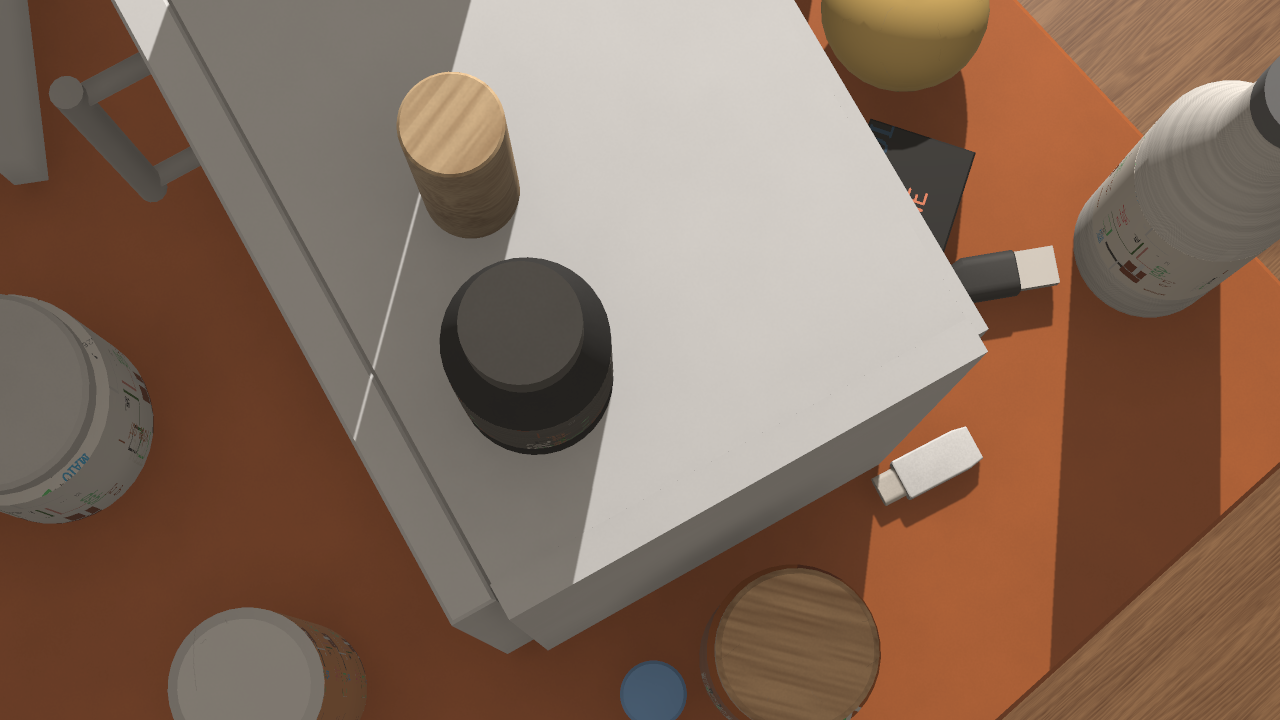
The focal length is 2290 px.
Quick one: depth of the jar at column 790, row 648?
0.786m

How much more distant from the viewpoint is the spot at column 50, row 446 than the spot at column 826, row 208?
0.171m

How much distance separates the camera from the spot at column 91, row 410?
0.824m

Which is the closer of the two, the spot at column 4, row 135 or the bottle at column 529, row 354?
the bottle at column 529, row 354

Tell me how far it is between the bottle at column 529, row 354 and the cylinder at column 460, row 153.
0.058m

The spot at column 480, row 581 and the spot at column 4, row 135: distance?
0.344m

what depth is the cylinder at column 460, row 153 at
0.568m

